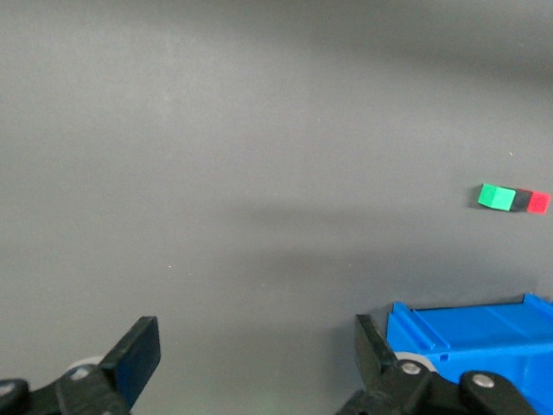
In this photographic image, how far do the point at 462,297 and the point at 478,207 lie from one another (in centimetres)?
17.8

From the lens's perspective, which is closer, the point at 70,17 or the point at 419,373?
the point at 419,373

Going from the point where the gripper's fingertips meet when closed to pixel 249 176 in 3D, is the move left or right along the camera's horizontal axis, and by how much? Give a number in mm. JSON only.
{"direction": "left", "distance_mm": 37}

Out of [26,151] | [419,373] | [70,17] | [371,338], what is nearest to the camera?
[419,373]

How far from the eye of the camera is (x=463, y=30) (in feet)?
1.716

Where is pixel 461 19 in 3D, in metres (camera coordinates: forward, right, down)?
(0.519, 0.285, -0.300)

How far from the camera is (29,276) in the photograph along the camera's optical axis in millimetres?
527

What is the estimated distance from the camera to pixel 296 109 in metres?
0.519

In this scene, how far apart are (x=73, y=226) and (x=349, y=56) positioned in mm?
502

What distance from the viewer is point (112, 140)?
1.628 feet

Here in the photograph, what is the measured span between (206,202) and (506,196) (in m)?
0.515

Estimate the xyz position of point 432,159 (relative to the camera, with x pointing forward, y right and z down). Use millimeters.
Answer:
(567, 261, -88)

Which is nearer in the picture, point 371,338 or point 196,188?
point 371,338

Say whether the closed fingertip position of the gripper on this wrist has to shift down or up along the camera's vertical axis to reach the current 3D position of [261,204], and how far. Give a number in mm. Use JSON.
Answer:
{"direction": "up", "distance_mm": 73}

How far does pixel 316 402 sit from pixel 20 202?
0.621 meters

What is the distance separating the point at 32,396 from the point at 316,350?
57.7 cm

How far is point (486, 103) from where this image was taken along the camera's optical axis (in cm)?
55.6

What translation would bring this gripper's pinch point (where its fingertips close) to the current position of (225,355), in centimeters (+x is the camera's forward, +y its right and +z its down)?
(43.7, -8.6, 19.8)

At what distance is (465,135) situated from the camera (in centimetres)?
56.4

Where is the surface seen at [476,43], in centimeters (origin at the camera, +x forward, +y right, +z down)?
(53.0, 31.5, -26.8)

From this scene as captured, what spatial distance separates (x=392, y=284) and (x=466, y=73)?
37.6cm

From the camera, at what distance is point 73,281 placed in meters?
0.537

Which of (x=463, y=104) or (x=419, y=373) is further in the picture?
(x=463, y=104)

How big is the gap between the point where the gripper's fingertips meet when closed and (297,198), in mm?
399

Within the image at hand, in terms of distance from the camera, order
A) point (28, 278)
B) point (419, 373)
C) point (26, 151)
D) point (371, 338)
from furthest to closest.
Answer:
point (28, 278)
point (26, 151)
point (371, 338)
point (419, 373)

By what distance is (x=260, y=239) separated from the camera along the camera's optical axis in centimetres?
56.0

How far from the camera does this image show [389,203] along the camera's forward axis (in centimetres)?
57.4
